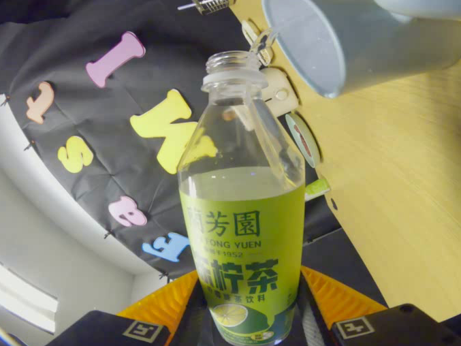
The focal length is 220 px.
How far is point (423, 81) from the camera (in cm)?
12.6
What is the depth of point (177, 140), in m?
0.878
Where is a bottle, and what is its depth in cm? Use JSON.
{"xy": [241, 174], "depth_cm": 8.4}
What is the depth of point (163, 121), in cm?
82.2
